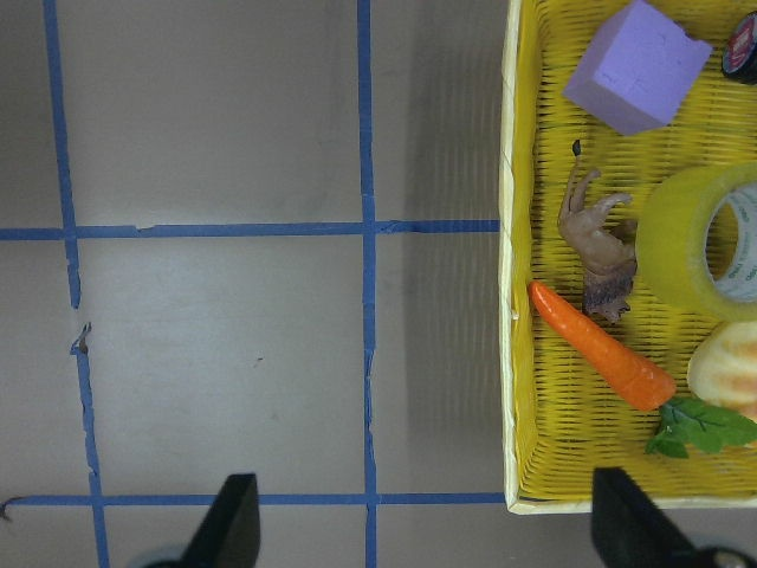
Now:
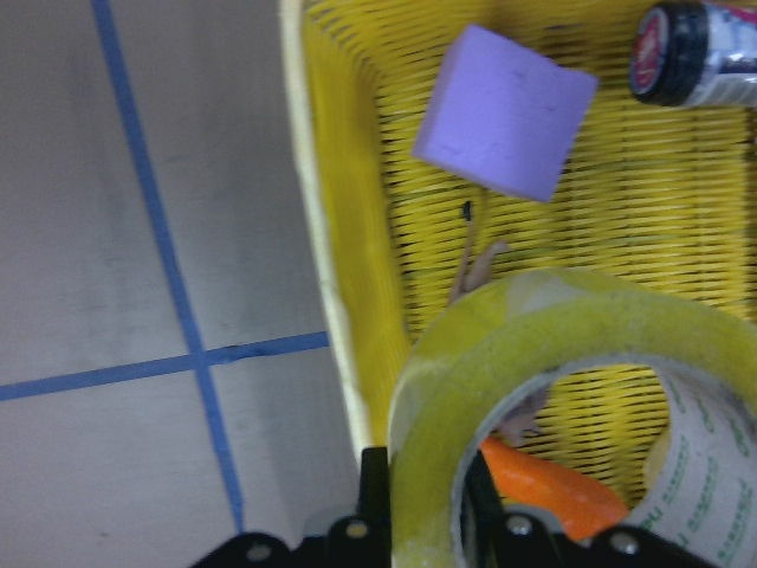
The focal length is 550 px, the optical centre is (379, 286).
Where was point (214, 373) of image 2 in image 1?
[377, 240]
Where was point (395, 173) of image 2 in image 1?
[545, 107]
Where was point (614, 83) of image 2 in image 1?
[711, 67]
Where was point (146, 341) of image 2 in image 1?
[333, 206]
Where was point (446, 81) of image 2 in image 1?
[614, 32]
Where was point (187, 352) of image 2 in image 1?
[361, 220]
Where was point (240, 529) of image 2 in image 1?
[366, 373]
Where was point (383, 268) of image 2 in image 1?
[529, 171]
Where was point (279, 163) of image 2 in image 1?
[461, 88]
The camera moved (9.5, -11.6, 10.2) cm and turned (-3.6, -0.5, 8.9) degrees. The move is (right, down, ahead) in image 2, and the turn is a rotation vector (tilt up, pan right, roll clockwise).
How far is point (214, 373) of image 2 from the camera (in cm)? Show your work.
Same point in image 1: (377, 240)
Lens distortion: small
Without the rotation = (377, 240) rotated by (3.6, 0.5, -8.9) degrees = (372, 206)
Shift in y = 206 - 373 = -167 px
Pixels from centre = 206 - 286 = -80 px
Depth = (focal length × move down - pixels from centre × move ahead) / shift = (550 × (-11.6) - (-80) × 10.2) / (-167) = (-6380 - (-816)) / (-167) = -5564 / (-167) = 33.3 cm
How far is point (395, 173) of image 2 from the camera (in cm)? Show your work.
Same point in image 1: (545, 107)
Lens distortion: small
Without the rotation = (545, 107) rotated by (3.6, 0.5, -8.9) degrees = (521, 43)
Shift in y = 43 - 173 = -130 px
Pixels from centre = 43 - 286 = -243 px
Depth = (focal length × move down - pixels from centre × move ahead) / shift = (550 × (-11.6) - (-243) × 10.2) / (-130) = (-6380 - (-2478.6)) / (-130) = -3901.4 / (-130) = 30.0 cm
